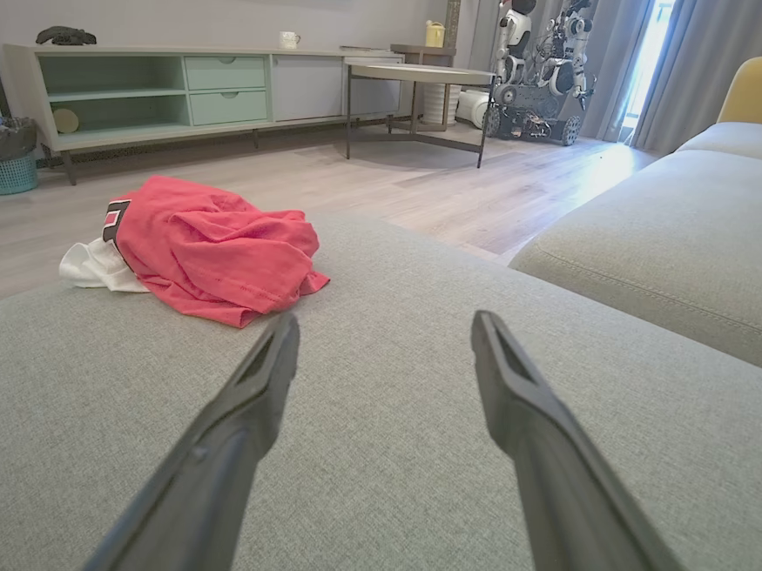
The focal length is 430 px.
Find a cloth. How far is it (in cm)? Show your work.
Location: (217, 254)
Edges: (104, 227), (326, 282)
Apparent size = √((326 − 104)² + (282 − 227)²) = 229 px
True size ≈ 19.7 cm
Depth = focal length × true size / apparent size = 430 × 19.7 / 229 = 37.0 cm
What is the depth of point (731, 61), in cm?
269.7
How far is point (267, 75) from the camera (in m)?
2.13
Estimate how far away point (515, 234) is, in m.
1.53
